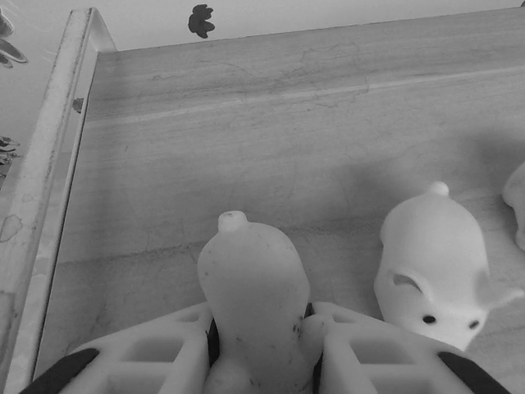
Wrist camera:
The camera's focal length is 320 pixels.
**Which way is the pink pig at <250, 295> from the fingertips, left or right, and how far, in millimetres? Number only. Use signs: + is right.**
-4

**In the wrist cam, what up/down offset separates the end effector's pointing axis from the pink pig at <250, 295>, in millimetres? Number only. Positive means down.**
-17

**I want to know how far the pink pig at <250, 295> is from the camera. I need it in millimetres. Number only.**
74

